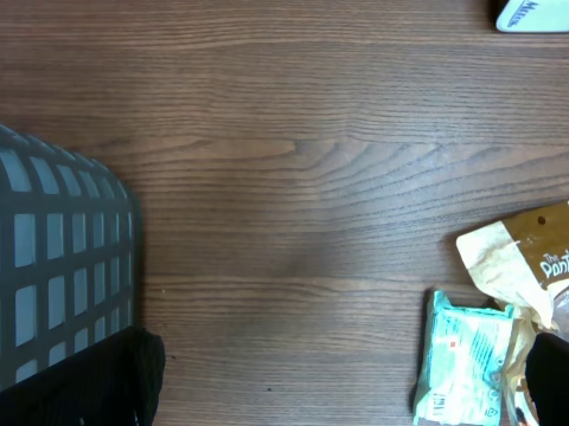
To bring the fingertips to the white barcode scanner at (x=535, y=19), the gripper must move 16.4 centimetres right, 7.8 centimetres up and 29.1 centimetres forward.
Looking down the gripper's axis, the fingertips are behind the grey basket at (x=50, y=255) by 9.7 centimetres.
Relative to the gripper, the grey basket is on the left.
